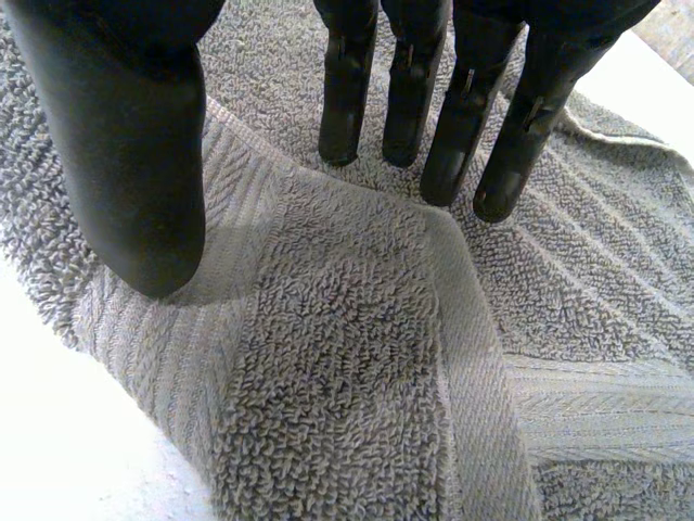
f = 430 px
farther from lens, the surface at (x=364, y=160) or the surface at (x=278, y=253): the surface at (x=364, y=160)
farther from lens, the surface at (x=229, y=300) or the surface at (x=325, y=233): the surface at (x=325, y=233)
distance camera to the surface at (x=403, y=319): 5 inches
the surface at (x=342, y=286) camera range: 5 inches
